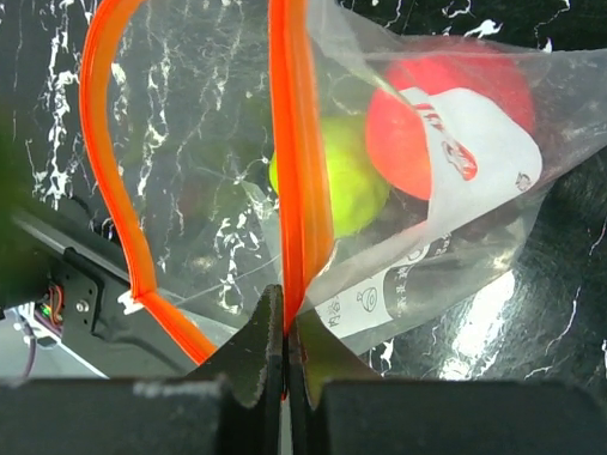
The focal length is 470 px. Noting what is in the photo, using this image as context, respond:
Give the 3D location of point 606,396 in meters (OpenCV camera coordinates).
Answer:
(0.205, 0.115, 0.318)

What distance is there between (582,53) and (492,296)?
16.9 centimetres

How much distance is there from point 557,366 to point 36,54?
0.591m

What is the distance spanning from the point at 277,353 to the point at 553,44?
0.302 m

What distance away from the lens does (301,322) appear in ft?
0.356

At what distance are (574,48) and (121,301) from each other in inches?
18.51

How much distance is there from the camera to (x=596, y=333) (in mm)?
315

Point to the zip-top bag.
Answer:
(479, 192)

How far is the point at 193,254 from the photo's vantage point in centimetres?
45.9

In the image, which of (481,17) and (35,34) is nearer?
(481,17)

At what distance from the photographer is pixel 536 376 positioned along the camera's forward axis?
33.5cm

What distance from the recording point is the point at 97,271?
1.699 ft

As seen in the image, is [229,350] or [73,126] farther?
[73,126]

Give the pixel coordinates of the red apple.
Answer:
(399, 147)

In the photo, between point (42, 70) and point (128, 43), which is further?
point (42, 70)

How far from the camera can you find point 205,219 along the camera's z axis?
0.446 meters

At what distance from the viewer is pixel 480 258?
0.336m

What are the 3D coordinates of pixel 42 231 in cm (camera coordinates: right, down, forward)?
(-31.7, 0.5, 55.8)

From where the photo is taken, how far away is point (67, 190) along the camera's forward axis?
20.81 inches
